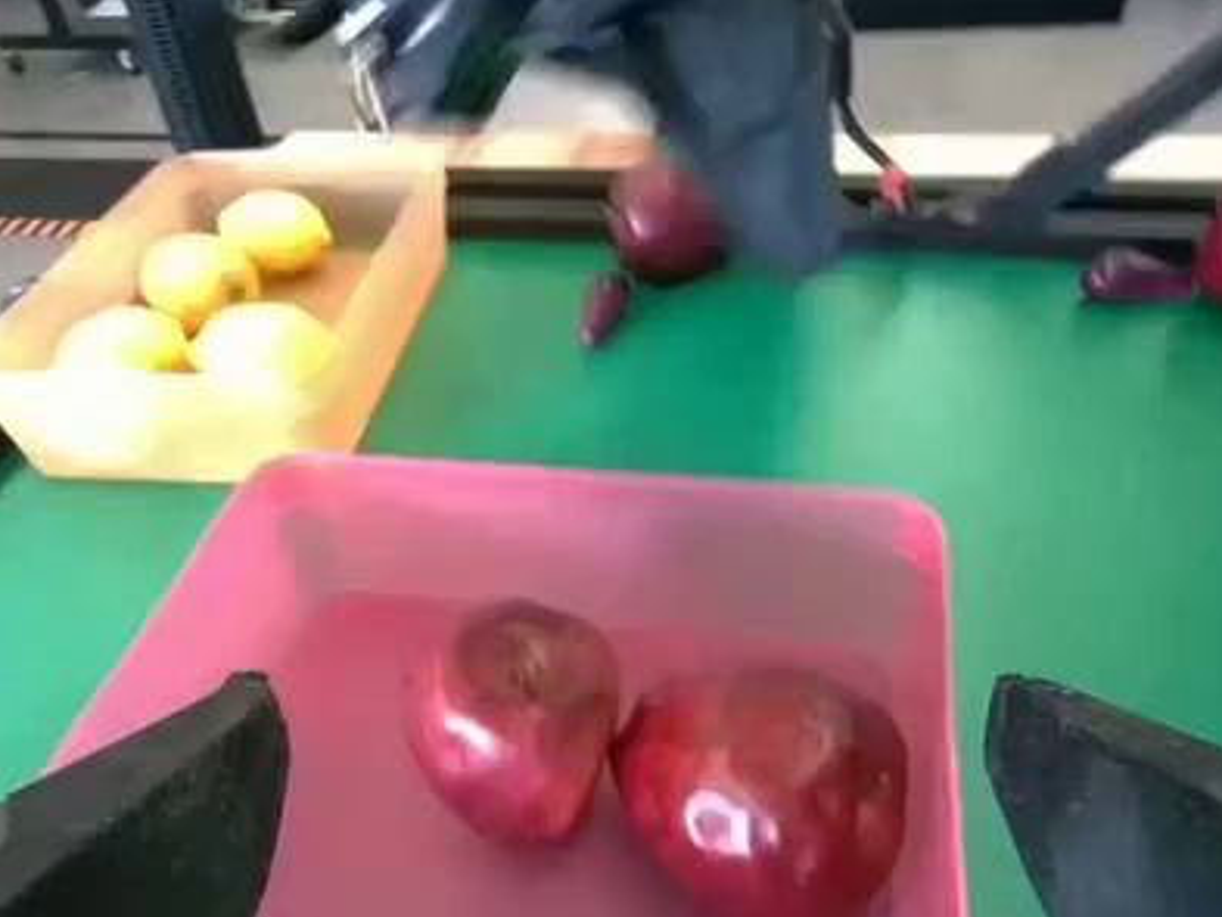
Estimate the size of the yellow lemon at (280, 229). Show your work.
Real size ~ 5.9 cm
Endpoints: (241, 197), (317, 261)
Size in pixels = sqrt((317 - 241)**2 + (261 - 197)**2) = 99 px
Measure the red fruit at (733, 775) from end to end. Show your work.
Real size ~ 8.0 cm
Endpoints: (629, 723), (896, 856)
Size in pixels = sqrt((896 - 629)**2 + (856 - 723)**2) = 298 px
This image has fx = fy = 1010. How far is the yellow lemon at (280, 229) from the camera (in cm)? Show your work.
Distance = focal length * real size / size in pixels = 1010 * 5.9 / 99 = 60.2 cm
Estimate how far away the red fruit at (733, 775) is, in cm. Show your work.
Distance = focal length * real size / size in pixels = 1010 * 8.0 / 298 = 27.1 cm
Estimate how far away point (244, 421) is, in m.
0.462
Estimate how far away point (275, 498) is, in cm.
39.2
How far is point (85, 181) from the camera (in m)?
3.390
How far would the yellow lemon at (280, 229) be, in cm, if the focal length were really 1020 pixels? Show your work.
Distance = focal length * real size / size in pixels = 1020 * 5.9 / 99 = 60.8 cm
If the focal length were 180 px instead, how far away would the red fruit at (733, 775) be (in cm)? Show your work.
Distance = focal length * real size / size in pixels = 180 * 8.0 / 298 = 4.8 cm
